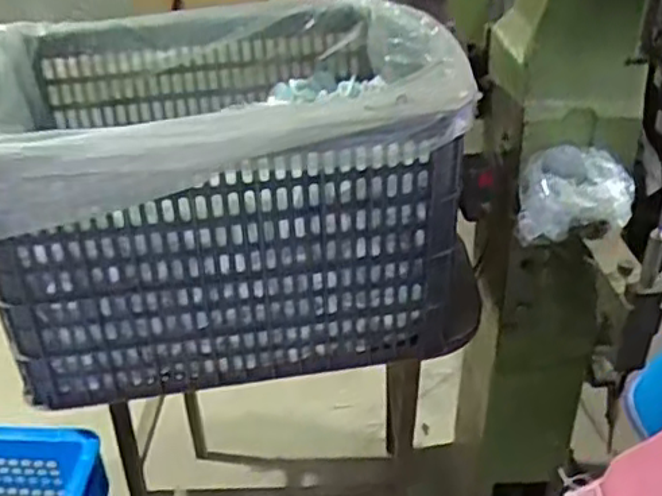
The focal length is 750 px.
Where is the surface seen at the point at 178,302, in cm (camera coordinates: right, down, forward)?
(-20.3, 7.3, 100.3)

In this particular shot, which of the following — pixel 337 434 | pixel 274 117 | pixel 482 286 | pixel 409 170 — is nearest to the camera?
pixel 274 117

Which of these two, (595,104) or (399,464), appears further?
(399,464)

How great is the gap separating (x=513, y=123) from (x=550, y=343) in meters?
0.368

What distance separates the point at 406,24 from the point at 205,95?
44.8cm

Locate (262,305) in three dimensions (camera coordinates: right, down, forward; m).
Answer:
(-0.095, 0.079, 1.038)

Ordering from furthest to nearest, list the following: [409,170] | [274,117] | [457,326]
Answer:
[457,326] > [409,170] > [274,117]

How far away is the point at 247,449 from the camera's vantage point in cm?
199.6

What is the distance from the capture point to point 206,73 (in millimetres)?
1335

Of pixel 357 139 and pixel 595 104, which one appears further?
pixel 595 104

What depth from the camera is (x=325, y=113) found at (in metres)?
0.821

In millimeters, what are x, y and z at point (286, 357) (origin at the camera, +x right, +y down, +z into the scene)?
(-65, 160, 1101)

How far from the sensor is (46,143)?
79.0cm

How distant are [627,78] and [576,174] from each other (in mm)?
136

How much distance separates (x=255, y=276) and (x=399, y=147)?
0.269 metres

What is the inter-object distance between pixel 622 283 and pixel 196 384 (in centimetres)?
59.6

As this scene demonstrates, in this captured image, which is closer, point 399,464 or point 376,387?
point 399,464

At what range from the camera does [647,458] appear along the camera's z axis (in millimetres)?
257

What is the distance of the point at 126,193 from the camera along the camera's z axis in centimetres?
85.7

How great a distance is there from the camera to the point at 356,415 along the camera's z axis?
2.093 metres

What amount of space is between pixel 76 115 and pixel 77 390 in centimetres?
47.8

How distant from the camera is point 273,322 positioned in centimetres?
105.9

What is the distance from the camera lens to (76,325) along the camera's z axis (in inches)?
38.99
